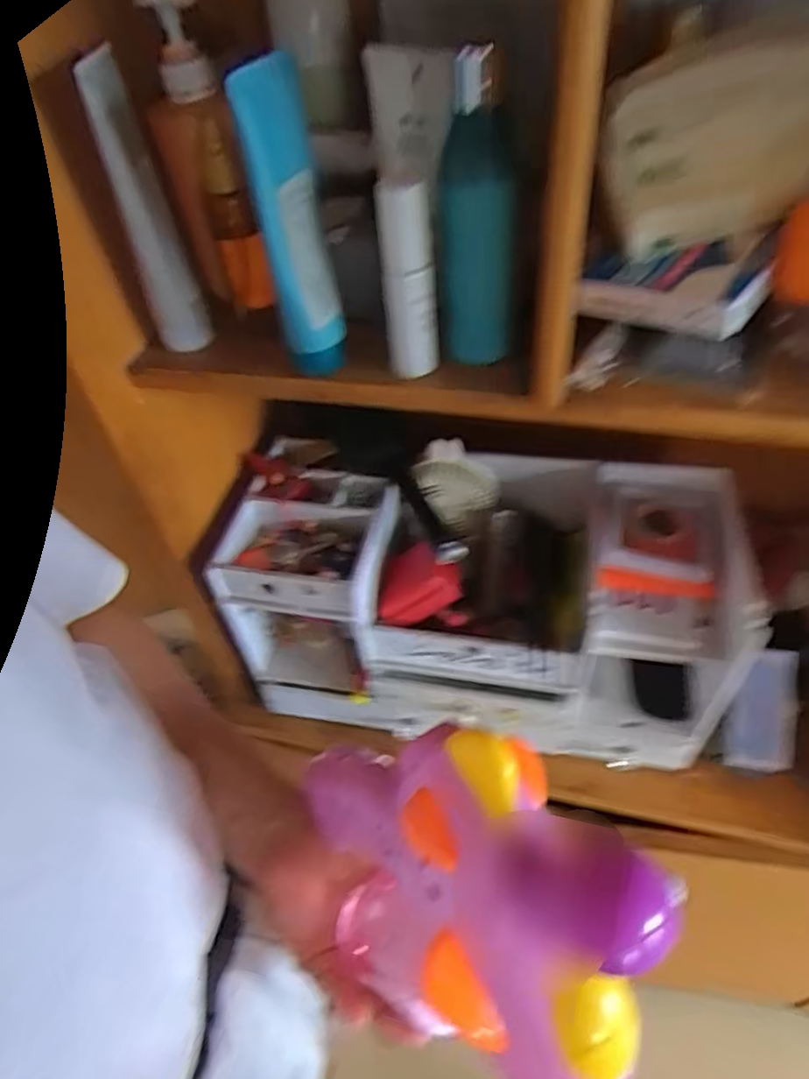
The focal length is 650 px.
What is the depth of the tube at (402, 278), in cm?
39.7
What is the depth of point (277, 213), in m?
0.37
